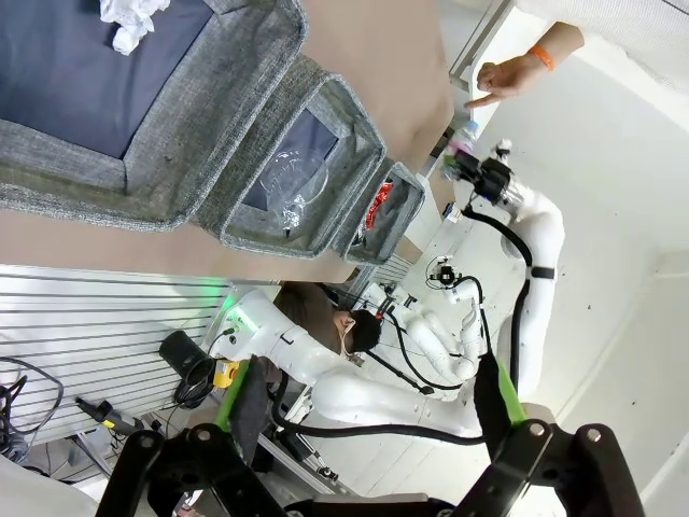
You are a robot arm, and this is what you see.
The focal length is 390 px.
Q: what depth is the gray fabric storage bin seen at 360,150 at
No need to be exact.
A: The gray fabric storage bin seen at 360,150 sits about 626 millimeters away.
